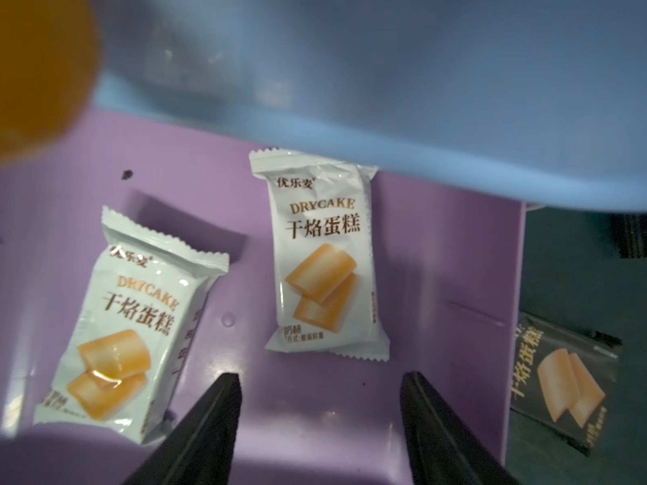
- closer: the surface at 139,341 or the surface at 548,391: surface at 139,341
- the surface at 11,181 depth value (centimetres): 10.7
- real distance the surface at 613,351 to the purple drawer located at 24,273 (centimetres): 28.2
